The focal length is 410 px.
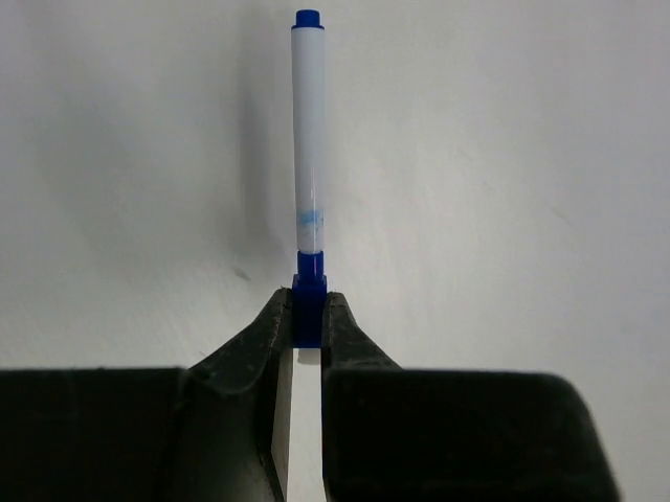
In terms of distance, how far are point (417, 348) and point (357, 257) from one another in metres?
0.061

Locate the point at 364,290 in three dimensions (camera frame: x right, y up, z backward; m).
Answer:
(0.017, -0.016, -0.187)

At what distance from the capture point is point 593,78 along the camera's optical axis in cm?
16.8

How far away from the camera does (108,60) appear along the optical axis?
0.450ft

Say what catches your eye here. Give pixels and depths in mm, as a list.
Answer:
- white pen (309,136): 122 mm

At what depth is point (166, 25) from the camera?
13.6cm

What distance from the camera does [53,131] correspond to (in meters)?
0.142

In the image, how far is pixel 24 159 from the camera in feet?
0.473

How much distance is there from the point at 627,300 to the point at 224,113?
0.223 meters

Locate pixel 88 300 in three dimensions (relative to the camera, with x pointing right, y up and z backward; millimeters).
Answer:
(-98, -19, -167)

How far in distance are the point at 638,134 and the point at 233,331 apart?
0.659 ft

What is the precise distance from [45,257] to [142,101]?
0.072 metres

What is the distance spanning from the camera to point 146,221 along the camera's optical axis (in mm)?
159

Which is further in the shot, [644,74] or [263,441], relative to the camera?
[644,74]

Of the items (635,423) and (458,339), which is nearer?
(458,339)

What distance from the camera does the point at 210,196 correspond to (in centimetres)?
16.0

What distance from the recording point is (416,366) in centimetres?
20.9

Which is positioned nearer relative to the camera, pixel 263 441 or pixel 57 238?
pixel 263 441
